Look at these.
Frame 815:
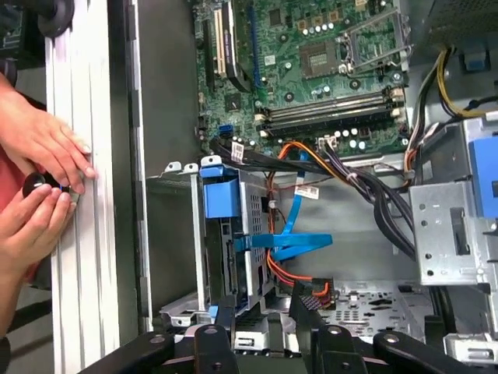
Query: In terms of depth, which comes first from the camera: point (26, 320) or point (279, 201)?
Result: point (279, 201)
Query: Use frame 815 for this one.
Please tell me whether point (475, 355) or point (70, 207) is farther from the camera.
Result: point (70, 207)
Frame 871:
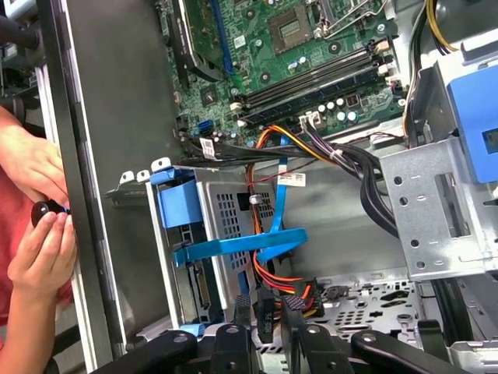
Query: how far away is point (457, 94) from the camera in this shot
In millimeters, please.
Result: about 129 mm
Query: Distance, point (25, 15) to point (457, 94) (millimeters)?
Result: about 672 mm
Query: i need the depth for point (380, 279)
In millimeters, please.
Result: about 297 mm
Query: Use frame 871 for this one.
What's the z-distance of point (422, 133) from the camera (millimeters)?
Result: about 221 mm
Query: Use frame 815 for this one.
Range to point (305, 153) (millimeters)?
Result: about 326 mm
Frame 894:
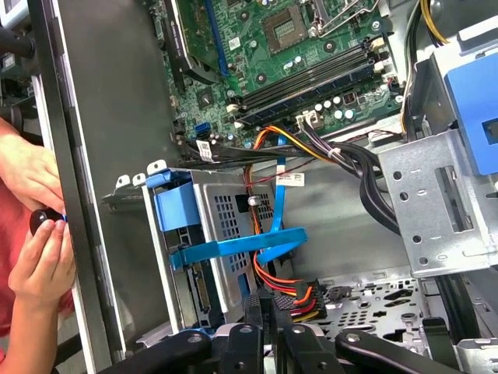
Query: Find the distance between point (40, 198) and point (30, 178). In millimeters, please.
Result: about 42 mm
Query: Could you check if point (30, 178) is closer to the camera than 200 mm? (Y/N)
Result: N
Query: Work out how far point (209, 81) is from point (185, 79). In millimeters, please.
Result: about 67 mm
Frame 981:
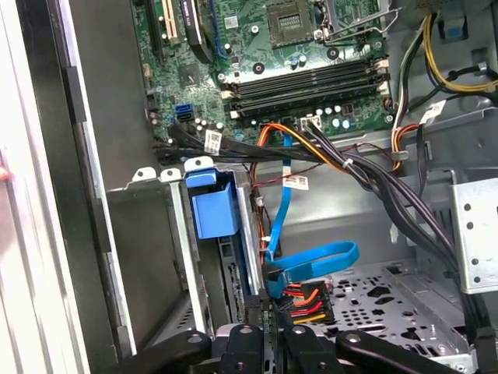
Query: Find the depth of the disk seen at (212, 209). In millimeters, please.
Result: about 184 mm
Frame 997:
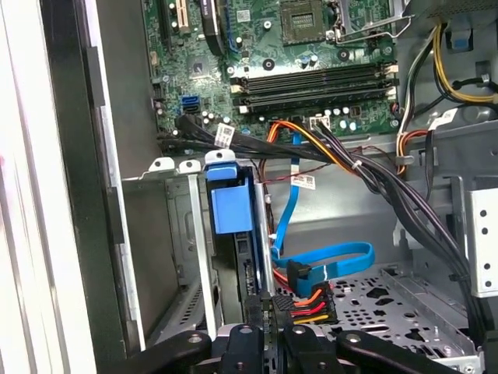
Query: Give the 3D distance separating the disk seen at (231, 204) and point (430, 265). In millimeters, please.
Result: about 221 mm
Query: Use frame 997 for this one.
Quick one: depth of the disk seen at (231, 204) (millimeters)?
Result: about 179 mm
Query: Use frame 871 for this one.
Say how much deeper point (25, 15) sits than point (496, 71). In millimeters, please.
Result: about 405 mm
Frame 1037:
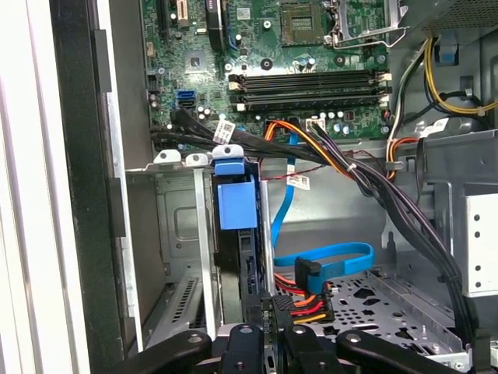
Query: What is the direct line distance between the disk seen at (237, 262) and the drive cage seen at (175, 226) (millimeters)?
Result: about 163 mm
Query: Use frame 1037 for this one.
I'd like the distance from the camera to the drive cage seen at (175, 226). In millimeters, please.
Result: about 332 mm
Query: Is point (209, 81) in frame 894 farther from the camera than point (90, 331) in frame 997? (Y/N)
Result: Y
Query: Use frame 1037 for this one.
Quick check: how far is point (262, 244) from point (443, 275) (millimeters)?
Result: about 134 mm
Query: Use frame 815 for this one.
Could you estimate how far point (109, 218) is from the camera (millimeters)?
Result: about 471 mm
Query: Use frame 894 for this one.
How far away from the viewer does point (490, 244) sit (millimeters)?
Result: about 129 mm
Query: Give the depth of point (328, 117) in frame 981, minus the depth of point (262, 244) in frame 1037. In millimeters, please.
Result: 118 mm
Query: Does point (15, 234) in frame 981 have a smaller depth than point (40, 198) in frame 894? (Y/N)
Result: Y
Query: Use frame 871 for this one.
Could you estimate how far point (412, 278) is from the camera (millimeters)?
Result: about 145 mm
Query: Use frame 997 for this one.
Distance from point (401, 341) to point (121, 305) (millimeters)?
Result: about 184 mm
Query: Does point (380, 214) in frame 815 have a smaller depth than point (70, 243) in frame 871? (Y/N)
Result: Y
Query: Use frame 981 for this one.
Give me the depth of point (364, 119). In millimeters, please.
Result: about 308 mm
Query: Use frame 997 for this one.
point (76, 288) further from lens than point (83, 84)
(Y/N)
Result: Y
